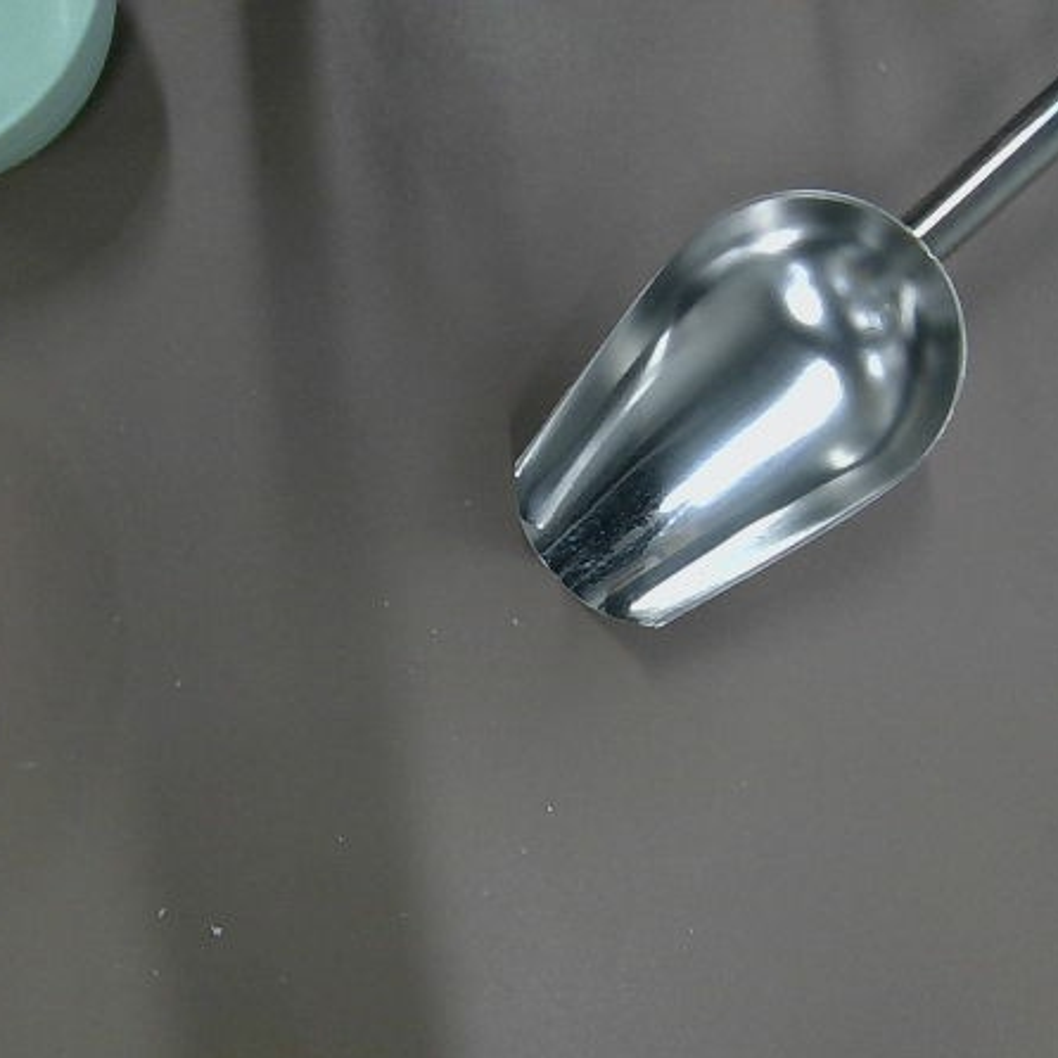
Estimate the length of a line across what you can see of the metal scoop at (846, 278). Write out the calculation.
Physical size ≈ 8.4 cm
Edge pixels: (764, 195), (958, 390)
Size in the image = sqrt((958 - 764)^2 + (390 - 195)^2) = 275 px
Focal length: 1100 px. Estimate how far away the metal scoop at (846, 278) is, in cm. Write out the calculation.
Distance from the camera = focal length * physical size / size in the image = 1100 * 8.4 / 275 = 33.6 cm
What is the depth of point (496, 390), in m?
0.372
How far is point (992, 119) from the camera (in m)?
0.372
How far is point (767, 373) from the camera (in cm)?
34.6
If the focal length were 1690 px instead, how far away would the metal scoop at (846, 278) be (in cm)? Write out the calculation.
Distance from the camera = focal length * physical size / size in the image = 1690 * 8.4 / 275 = 51.6 cm
